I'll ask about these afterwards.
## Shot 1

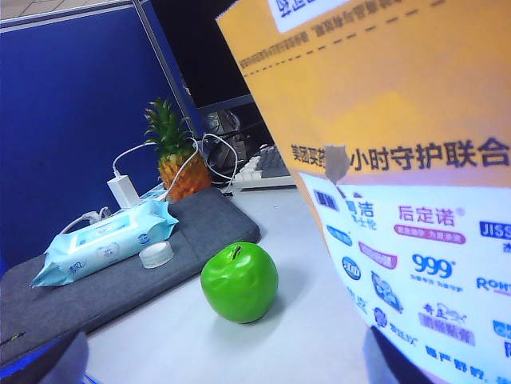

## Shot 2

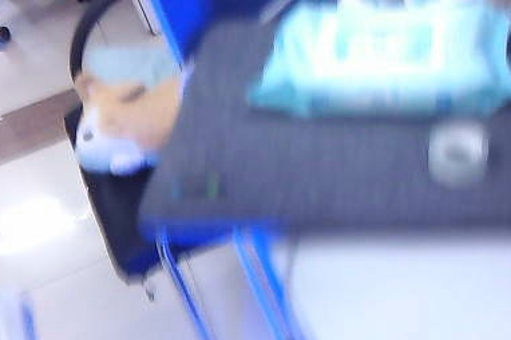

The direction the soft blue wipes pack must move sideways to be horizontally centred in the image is left.
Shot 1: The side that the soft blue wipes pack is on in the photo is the left.
